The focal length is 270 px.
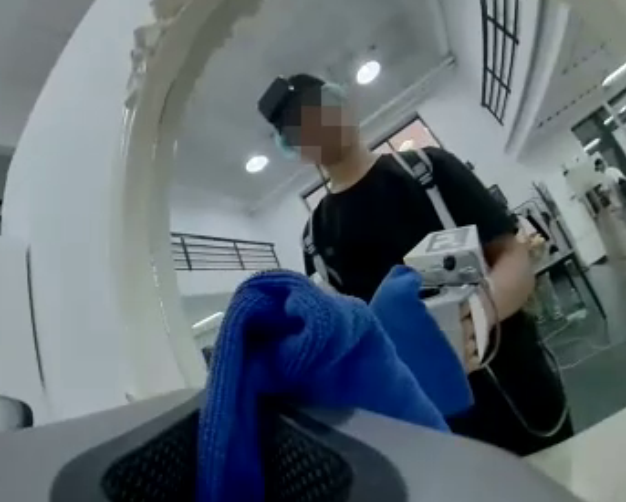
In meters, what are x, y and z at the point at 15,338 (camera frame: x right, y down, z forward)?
(-1.052, 0.339, 0.605)

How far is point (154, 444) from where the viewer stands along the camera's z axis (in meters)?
0.055

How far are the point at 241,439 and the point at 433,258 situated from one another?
316mm

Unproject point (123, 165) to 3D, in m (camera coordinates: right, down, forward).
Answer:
(-0.219, -0.105, 0.266)

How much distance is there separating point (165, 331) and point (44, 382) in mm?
920

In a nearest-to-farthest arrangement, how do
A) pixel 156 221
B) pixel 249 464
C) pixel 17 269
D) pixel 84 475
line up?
1. pixel 84 475
2. pixel 249 464
3. pixel 156 221
4. pixel 17 269

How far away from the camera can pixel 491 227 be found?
0.544 meters

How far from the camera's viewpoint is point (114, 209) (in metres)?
0.272

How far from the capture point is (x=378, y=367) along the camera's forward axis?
103mm

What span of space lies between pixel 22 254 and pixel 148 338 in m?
1.076

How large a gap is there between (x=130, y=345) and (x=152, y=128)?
26.2cm

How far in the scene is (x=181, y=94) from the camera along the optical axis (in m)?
0.291

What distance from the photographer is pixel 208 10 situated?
240 mm

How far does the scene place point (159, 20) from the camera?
0.758 ft

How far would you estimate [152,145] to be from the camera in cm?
28.2

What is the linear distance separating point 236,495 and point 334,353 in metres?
0.059

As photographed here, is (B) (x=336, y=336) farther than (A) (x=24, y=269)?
No

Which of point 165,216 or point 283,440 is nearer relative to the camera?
point 283,440

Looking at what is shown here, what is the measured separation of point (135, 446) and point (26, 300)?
121.3cm

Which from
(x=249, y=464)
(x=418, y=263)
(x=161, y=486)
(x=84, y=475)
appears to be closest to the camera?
(x=84, y=475)

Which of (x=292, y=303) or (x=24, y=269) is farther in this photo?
(x=24, y=269)

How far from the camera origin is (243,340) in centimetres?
8.2

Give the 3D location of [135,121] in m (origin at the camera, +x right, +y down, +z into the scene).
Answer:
(-0.202, -0.158, 0.263)
